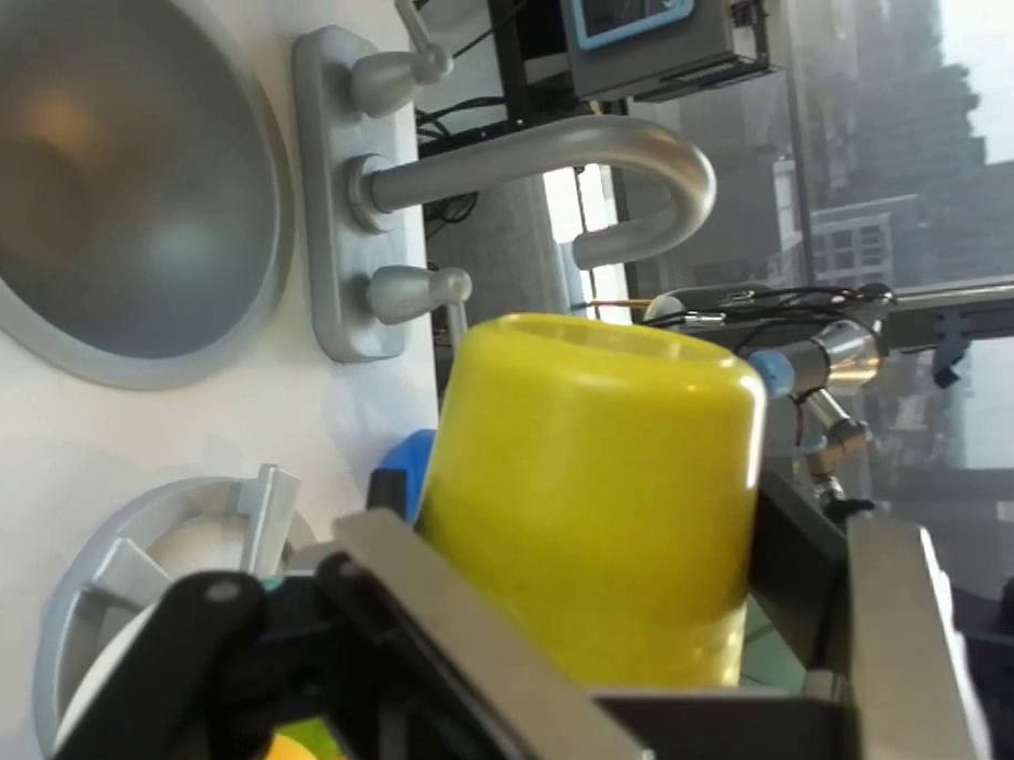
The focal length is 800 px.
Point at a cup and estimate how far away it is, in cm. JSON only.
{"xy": [599, 483], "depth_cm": 11.9}
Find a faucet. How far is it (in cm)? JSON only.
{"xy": [533, 164], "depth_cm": 33.2}
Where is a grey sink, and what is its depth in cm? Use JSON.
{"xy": [106, 207], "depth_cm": 29.7}
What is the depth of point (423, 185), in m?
0.36
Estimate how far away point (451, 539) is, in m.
0.13
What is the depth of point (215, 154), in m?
0.33
